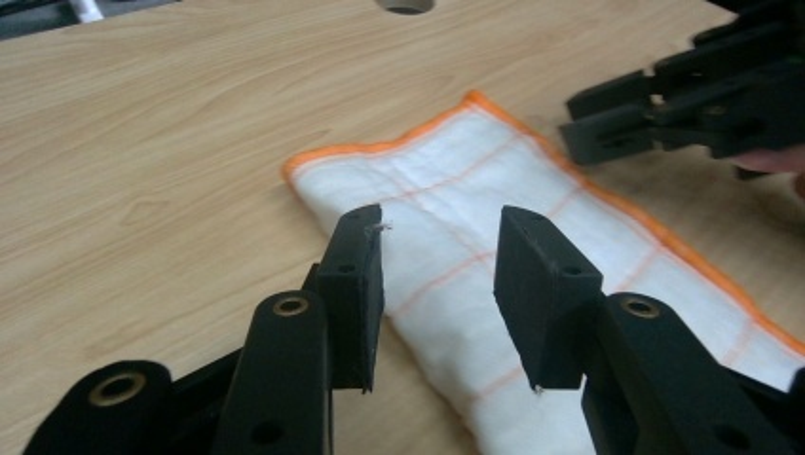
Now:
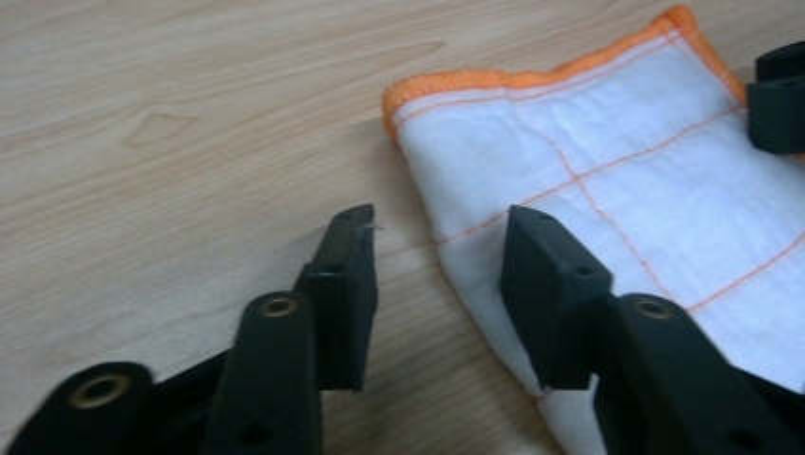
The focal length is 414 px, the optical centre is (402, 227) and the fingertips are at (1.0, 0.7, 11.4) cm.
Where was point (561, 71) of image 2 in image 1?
[402, 138]
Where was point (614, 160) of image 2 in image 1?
[431, 185]
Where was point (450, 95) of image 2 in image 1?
[321, 160]
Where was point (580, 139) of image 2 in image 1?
[410, 175]
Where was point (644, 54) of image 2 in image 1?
[456, 120]
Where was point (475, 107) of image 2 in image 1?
[342, 167]
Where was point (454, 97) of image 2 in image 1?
[328, 164]
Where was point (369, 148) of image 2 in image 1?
[281, 203]
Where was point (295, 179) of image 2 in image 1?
[235, 228]
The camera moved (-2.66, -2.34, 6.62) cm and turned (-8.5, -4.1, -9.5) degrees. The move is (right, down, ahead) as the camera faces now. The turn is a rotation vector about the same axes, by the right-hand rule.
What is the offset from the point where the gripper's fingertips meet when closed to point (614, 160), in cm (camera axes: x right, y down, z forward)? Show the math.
Same point in image 1: (431, 185)
Lens distortion: small
Without the rotation = (431, 185) rotated by (8.5, 4.1, 9.5) degrees = (474, 129)
Disparity in x = 474 - 614 = -140 px
Pixels from centre = 474 - 402 = 72 px
Depth = (focal length * move right - pixels from centre * move ahead) / disparity = (414 * (-2.66) - 72 * 6.62) / (-140) = (-1101.24 - 476.64) / (-140) = -1577.88 / (-140) = 11.3 cm
Right of the camera = (x - centre x) * depth / focal length = (614 - 402) * 11.3 / 414 = 5.8 cm
Down from the camera = (y - centre y) * depth / focal length = (160 - 227) * 11.3 / 414 = -1.8 cm
From the fingertips = (right, down, depth) - fingertips = (5.8, -1.8, 11.3) - (1.0, 0.7, 11.4) = (4.8, -2.5, -0.1) cm
Between the fingers? no
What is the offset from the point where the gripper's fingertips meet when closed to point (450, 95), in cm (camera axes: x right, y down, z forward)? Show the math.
Same point in image 1: (321, 160)
Lens distortion: small
Without the rotation = (321, 160) rotated by (8.5, 4.1, 9.5) degrees = (366, 86)
Disparity in x = 366 - 450 = -84 px
Pixels from centre = 366 - 402 = -36 px
Depth = (focal length * move right - pixels from centre * move ahead) / disparity = (414 * (-2.66) - (-36) * 6.62) / (-84) = (-1101.24 - (-238.32)) / (-84) = -862.92 / (-84) = 10.3 cm
Right of the camera = (x - centre x) * depth / focal length = (450 - 402) * 10.3 / 414 = 1.2 cm
Down from the camera = (y - centre y) * depth / focal length = (95 - 227) * 10.3 / 414 = -3.3 cm
From the fingertips = (right, down, depth) - fingertips = (1.2, -3.3, 10.3) - (1.0, 0.7, 11.4) = (0.2, -4.0, -1.1) cm
Between the fingers? no
